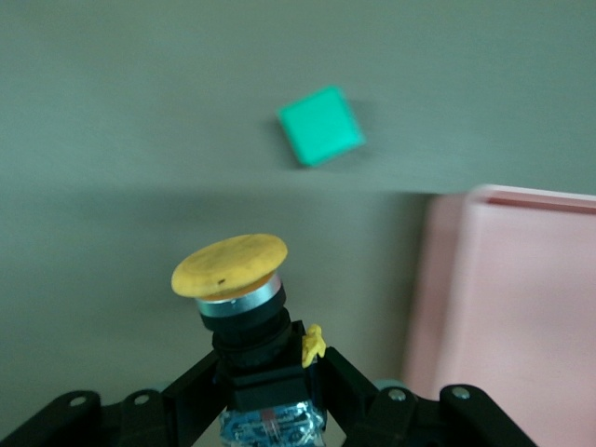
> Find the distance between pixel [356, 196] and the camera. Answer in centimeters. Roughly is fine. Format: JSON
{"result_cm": 34}
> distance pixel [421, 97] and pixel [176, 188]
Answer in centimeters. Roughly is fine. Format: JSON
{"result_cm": 24}
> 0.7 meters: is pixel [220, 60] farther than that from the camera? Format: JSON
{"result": false}
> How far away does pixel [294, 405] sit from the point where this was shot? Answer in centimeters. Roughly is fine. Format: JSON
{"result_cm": 12}
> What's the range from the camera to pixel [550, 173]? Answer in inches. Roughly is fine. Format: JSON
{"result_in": 13}
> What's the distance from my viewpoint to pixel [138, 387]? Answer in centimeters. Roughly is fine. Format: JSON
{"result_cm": 36}
